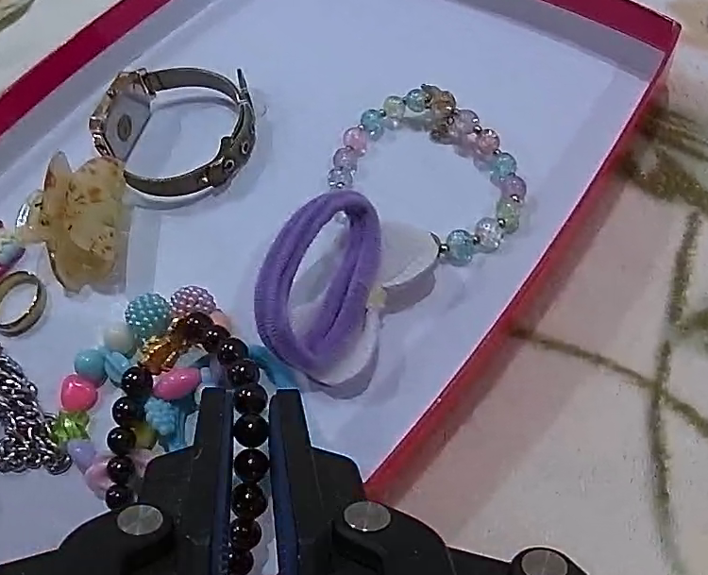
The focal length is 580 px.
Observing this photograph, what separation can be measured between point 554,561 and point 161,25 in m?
0.263

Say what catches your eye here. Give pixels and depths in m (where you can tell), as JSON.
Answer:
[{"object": "colourful bead bracelet", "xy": [128, 363]}, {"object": "purple hair tie", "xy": [322, 274]}, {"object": "gold ring", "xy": [17, 304]}, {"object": "pastel bead bracelet", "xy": [430, 170]}, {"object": "watch", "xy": [180, 142], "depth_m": 0.208}, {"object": "dark bead bracelet", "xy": [232, 363]}]

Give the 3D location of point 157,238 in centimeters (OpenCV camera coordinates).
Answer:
(-6.5, -1.6, 18.4)

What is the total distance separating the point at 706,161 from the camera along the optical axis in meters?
0.164

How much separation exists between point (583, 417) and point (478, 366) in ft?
0.100

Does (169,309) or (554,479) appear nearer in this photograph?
(554,479)

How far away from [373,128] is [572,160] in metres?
0.068

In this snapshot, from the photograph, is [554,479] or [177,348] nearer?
[554,479]

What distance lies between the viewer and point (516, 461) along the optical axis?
131 millimetres

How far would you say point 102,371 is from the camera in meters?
0.157

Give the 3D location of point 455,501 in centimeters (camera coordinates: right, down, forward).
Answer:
(2.5, 4.9, 12.8)

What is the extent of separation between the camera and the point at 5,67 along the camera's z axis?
29.9 cm

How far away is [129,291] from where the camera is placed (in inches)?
6.90

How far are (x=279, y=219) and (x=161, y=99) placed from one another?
89mm

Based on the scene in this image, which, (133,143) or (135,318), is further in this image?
(133,143)

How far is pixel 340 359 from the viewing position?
0.146 meters

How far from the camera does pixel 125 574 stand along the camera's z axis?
6.6 cm

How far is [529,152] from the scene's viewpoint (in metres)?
0.179
